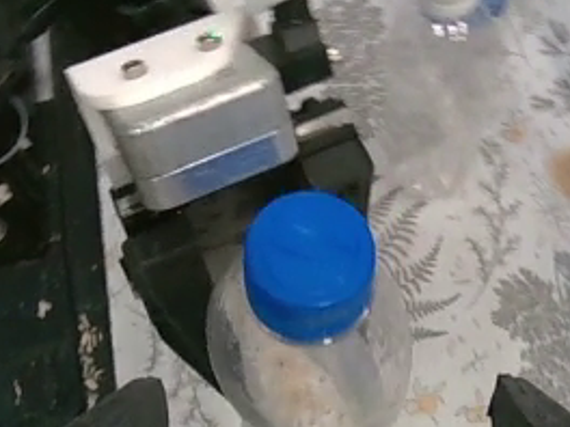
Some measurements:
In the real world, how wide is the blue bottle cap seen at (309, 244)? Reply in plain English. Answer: The width across the blue bottle cap seen at (309, 244) works out to 29 millimeters.
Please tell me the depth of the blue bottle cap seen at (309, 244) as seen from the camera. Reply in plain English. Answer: The estimated depth of the blue bottle cap seen at (309, 244) from the camera is 188 millimeters.
